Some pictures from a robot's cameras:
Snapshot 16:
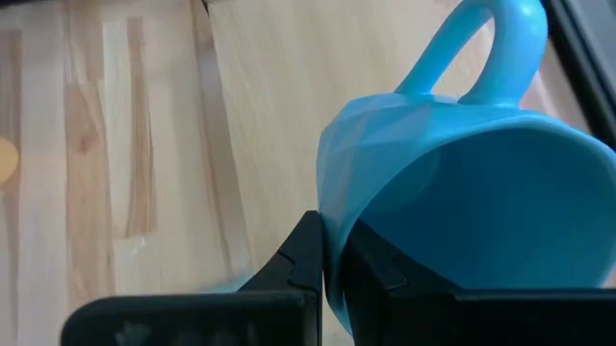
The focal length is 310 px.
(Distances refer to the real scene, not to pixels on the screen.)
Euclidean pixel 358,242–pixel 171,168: 0.257 metres.
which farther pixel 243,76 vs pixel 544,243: Pixel 243,76.
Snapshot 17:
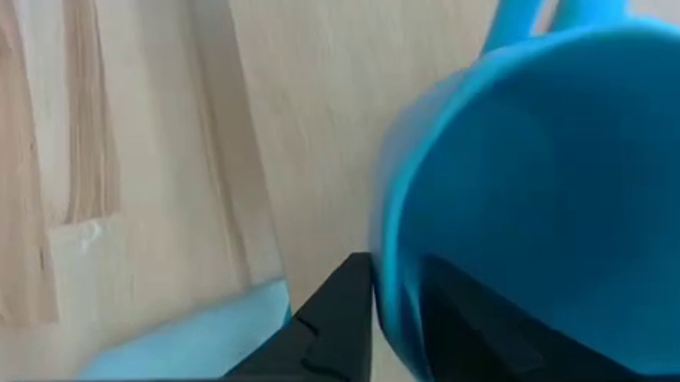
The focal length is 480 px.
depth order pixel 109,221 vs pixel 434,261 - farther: Pixel 109,221.
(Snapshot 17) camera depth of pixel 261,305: 0.235 metres.
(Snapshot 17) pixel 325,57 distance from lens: 0.208 metres.
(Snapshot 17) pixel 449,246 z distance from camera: 0.147 metres.
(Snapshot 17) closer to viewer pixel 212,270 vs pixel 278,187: Pixel 278,187.
